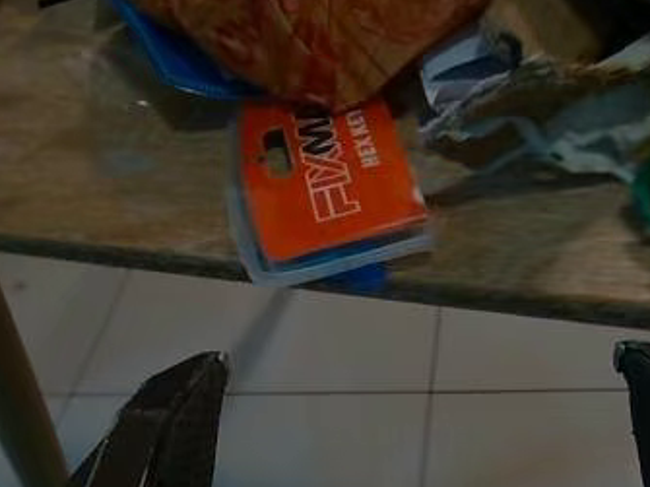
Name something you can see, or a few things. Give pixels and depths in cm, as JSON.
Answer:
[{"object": "orange card", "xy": [330, 185], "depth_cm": 22.4}]

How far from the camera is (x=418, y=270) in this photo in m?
0.202

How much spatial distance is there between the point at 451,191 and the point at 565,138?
34mm

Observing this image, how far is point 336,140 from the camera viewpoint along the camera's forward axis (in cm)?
23.9

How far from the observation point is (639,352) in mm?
108

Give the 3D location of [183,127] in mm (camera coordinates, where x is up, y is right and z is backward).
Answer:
(42, -51, -290)

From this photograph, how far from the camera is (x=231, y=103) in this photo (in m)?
0.290

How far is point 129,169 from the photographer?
0.280m

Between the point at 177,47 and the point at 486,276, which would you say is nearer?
the point at 486,276

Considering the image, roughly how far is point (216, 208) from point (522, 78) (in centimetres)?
10.4

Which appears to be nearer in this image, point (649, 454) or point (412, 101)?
point (649, 454)

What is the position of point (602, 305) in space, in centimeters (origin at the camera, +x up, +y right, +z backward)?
(-1.5, 6.5, -18.1)

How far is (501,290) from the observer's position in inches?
7.55

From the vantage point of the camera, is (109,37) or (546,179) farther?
(109,37)

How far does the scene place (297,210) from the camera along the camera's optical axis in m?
0.220

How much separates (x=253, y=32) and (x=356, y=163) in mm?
57

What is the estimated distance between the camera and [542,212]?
20.4 centimetres

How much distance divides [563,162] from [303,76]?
0.085 metres
